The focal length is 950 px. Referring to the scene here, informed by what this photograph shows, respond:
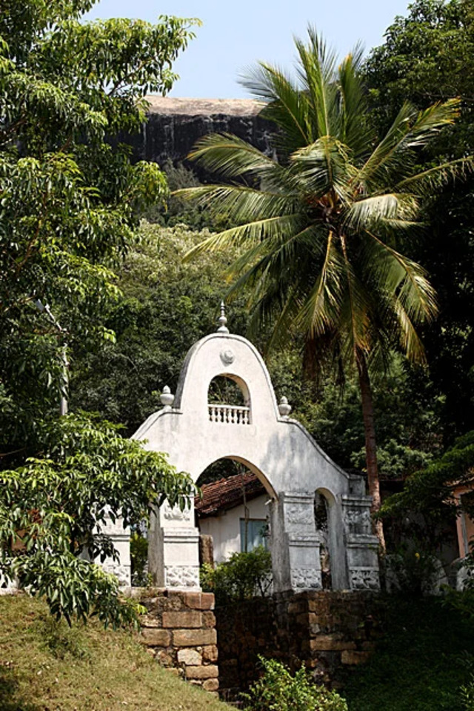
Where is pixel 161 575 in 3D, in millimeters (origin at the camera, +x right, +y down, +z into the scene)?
(-1233, 3578, 15492)

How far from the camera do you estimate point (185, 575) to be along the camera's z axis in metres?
15.5

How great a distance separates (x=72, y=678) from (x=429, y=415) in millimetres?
14311

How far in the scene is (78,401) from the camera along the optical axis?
27156mm

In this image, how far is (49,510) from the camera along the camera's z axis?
379 inches

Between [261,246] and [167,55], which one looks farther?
[261,246]

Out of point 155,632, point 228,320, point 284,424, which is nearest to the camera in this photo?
point 155,632

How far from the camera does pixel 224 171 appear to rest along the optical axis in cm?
1959

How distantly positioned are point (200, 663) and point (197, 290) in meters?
16.9

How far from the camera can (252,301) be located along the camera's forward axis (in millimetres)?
19453

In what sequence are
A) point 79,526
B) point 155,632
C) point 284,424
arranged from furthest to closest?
point 284,424
point 155,632
point 79,526

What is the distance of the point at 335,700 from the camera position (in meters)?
14.0

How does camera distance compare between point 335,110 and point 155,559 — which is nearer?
point 155,559

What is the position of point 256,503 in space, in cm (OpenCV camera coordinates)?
(51, 385, 2470)

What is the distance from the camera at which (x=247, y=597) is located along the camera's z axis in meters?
17.9

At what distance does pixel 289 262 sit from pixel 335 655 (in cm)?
735

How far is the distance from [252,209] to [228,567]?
6.96 meters

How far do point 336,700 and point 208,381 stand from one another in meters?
5.79

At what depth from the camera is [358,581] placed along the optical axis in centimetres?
1712

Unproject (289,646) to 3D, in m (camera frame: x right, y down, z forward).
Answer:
(0.92, 5.03, 16.50)

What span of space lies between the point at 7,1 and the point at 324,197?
28.1ft

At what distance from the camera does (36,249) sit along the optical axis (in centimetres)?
1056

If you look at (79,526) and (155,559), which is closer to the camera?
(79,526)
